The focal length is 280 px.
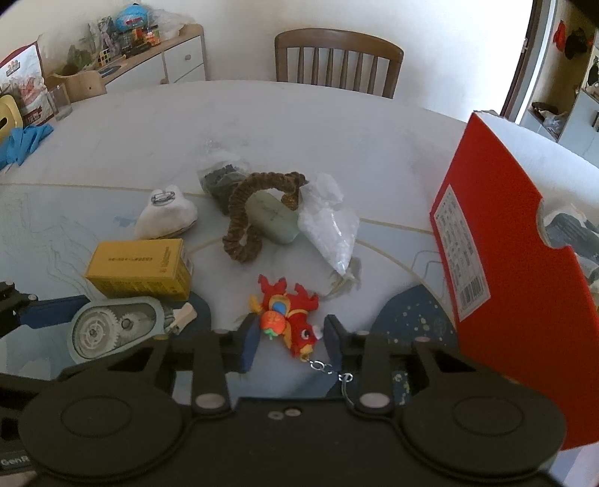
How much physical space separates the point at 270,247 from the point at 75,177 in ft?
0.948

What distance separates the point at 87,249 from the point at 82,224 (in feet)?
0.133

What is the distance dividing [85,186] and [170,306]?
222 millimetres

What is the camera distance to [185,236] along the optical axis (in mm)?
212

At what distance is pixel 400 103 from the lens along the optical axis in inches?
15.19

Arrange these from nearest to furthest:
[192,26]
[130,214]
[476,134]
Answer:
[476,134] → [130,214] → [192,26]

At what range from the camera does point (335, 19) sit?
736 mm

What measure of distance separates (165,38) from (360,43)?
0.712 m

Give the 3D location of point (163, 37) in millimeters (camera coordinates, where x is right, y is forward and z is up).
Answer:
(-480, 706, 804)

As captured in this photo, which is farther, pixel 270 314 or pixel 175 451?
pixel 270 314

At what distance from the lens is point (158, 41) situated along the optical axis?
678mm

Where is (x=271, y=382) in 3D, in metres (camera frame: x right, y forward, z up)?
(-0.013, 0.151, -0.074)

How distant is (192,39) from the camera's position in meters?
0.766

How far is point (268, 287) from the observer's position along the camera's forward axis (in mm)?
170

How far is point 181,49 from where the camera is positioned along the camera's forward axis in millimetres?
730

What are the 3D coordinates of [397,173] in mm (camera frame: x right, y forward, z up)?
(108, 269, 86)

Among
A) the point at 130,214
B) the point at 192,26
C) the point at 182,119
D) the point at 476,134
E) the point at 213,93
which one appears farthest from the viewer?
the point at 192,26

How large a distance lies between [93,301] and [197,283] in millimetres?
80

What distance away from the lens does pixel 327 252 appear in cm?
18.4

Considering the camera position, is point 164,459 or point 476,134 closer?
point 164,459

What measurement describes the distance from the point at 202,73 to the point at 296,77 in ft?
1.309

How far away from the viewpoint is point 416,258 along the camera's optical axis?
8.11 inches

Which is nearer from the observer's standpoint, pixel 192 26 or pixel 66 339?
pixel 66 339
